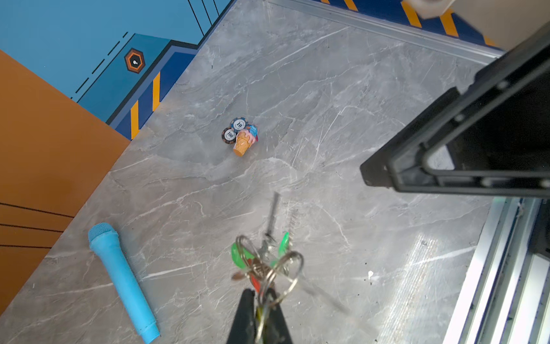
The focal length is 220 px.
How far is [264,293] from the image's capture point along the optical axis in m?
0.086

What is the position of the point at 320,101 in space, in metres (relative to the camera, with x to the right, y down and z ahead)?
(0.097, -0.147, 0.496)

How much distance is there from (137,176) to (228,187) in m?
0.221

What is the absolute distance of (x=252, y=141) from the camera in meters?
0.453

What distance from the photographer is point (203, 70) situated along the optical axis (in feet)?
1.839

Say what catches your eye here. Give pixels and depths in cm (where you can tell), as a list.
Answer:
- light-blue microphone-shaped tube [120, 278]: 37.6 cm
- orange toy cone [240, 138]: 44.5 cm
- orange wall [23, 155]: 34.2 cm
- red tag [254, 282]

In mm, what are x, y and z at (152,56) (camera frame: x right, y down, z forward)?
(-278, -243, 477)

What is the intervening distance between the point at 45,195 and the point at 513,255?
2.741 feet

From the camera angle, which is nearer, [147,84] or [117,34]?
[117,34]

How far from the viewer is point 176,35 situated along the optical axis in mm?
512

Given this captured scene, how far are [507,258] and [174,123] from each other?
0.677 m

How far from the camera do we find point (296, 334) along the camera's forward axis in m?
0.355

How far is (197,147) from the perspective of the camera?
0.488m

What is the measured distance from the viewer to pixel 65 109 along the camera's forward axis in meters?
0.370

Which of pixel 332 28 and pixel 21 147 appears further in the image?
pixel 332 28

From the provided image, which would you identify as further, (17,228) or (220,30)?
(220,30)

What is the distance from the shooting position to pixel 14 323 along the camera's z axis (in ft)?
1.297

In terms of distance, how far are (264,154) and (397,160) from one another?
376mm
